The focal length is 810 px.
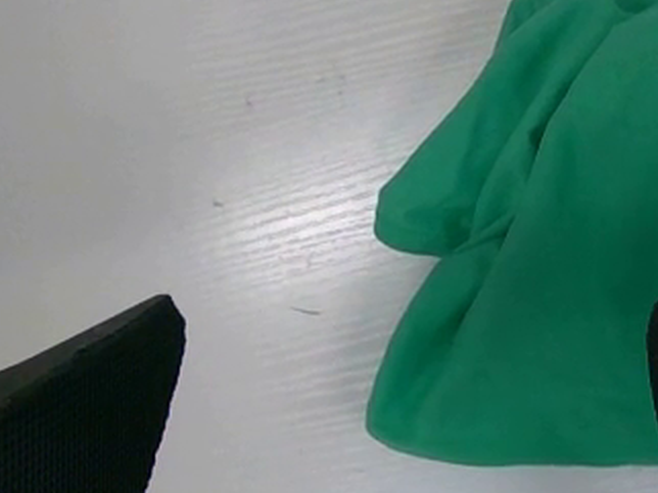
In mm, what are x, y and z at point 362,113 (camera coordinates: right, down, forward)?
(14, -54, 327)

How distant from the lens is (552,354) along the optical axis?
0.285 metres

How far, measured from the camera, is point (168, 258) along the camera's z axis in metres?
0.353

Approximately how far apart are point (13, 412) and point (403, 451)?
23.0 cm

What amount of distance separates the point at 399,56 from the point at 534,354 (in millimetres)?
130

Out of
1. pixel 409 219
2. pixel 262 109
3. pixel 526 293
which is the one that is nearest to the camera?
pixel 526 293

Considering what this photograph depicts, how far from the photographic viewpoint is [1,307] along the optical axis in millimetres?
376

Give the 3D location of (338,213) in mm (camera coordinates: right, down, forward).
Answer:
(5, -14, 332)

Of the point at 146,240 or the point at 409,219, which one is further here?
the point at 146,240

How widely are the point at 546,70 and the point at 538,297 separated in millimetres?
80

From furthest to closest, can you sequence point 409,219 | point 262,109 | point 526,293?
point 262,109, point 409,219, point 526,293

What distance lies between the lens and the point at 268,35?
0.335 metres

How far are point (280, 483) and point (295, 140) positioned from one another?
14.4 cm

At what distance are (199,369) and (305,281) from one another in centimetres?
6.0

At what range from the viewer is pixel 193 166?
1.140 ft

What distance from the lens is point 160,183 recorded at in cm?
35.2

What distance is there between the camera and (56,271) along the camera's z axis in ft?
1.206

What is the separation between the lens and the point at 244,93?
339 millimetres

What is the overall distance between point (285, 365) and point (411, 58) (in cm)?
13.7

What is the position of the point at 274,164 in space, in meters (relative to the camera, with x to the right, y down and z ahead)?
(-0.022, -0.034, 0.338)

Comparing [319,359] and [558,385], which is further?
[319,359]

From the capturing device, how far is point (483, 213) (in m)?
0.291

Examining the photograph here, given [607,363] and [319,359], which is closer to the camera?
[607,363]
